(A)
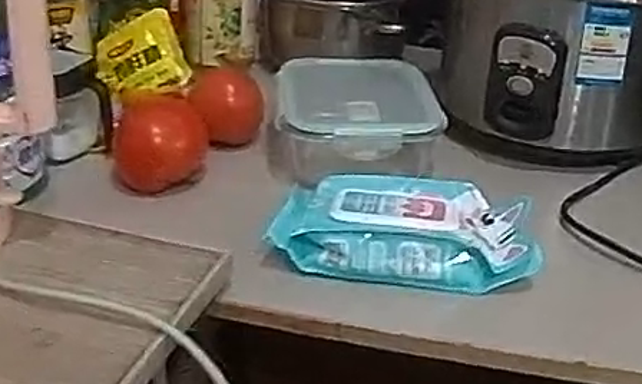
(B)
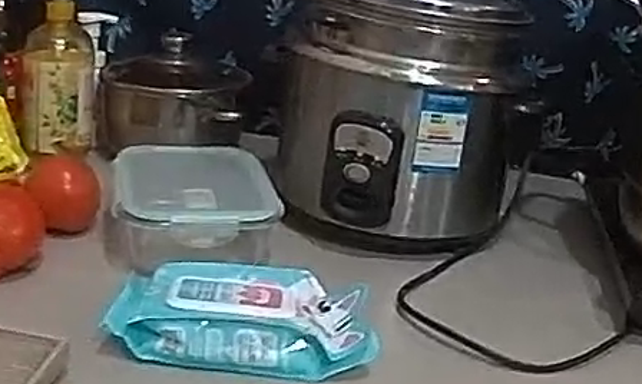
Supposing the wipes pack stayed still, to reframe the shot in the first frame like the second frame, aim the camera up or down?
up
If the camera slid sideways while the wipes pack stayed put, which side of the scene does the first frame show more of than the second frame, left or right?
left
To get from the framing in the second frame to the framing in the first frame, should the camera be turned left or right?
left
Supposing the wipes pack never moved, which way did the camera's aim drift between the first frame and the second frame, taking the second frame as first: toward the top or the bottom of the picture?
the bottom
